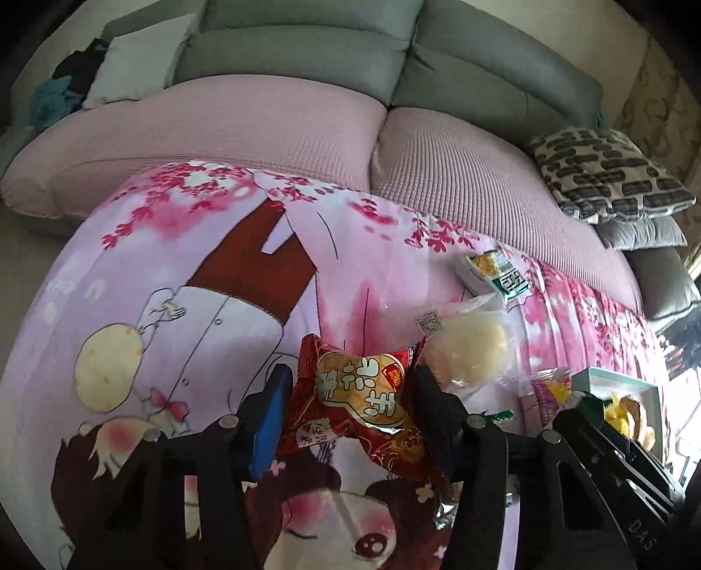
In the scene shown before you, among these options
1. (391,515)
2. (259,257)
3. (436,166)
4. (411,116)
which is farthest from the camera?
(411,116)

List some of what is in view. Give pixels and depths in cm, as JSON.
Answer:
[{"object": "pink cartoon cloth", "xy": [175, 307], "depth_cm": 15.3}, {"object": "pink-covered grey sofa", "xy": [262, 131], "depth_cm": 34.4}, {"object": "red snack packet", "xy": [363, 407], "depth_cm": 9.3}]

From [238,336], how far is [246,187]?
0.163 metres

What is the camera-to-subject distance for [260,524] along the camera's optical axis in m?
0.107

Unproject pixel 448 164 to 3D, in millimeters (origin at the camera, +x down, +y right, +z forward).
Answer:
(-222, 161, 373)

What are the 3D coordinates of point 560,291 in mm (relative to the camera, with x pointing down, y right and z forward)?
(-13, 271, 269)

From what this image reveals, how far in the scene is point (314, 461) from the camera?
13.4 centimetres

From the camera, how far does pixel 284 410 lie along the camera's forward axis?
10.0cm

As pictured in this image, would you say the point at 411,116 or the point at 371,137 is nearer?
the point at 371,137

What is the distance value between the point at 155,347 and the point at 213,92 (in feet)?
2.059

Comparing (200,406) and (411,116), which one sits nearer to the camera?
(200,406)

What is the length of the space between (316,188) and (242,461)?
258 mm

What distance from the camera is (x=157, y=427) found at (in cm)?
11.4

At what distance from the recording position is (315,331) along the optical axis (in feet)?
0.561

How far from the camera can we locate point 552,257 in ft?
1.036

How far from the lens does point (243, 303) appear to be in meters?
0.168

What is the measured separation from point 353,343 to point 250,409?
0.327 feet

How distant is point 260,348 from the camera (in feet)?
0.510
